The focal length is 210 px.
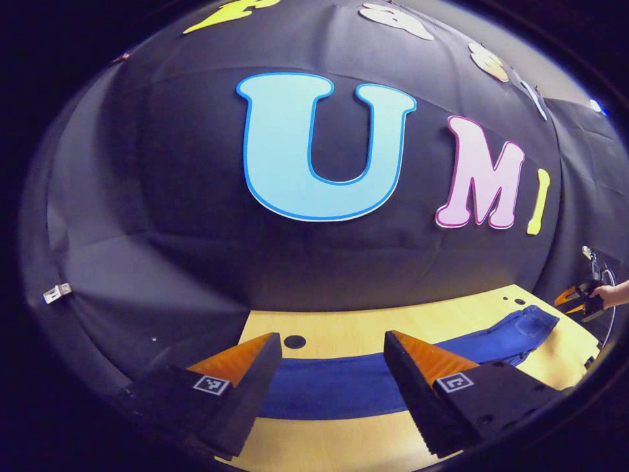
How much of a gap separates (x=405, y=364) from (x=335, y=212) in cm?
24.8

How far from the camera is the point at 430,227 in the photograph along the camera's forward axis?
333mm

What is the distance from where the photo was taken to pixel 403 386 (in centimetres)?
8.4

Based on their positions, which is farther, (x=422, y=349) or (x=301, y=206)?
(x=301, y=206)

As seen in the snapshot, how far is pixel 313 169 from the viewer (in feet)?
0.896

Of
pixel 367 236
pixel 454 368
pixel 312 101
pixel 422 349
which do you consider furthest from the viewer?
pixel 367 236

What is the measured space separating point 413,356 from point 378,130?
295 millimetres

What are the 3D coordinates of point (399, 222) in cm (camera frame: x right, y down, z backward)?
(13.9, -2.6, -32.3)

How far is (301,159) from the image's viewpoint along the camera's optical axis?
0.871 feet

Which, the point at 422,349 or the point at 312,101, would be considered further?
the point at 312,101

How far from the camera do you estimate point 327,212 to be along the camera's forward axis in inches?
12.00

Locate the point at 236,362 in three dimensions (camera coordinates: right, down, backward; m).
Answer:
(-0.049, 0.085, -0.098)

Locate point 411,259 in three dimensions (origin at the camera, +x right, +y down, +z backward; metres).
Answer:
(0.182, 0.049, -0.361)

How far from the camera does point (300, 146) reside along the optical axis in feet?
0.844

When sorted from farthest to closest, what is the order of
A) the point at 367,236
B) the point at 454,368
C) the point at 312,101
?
the point at 367,236 > the point at 312,101 > the point at 454,368

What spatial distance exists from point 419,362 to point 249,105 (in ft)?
1.135

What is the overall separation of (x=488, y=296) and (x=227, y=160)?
76.4 cm

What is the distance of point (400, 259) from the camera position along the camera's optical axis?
0.359 metres

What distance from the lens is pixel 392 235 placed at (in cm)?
33.3

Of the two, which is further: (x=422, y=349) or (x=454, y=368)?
(x=422, y=349)

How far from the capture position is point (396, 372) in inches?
3.97

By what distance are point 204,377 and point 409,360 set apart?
11.4 cm

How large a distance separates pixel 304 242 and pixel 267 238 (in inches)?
2.30
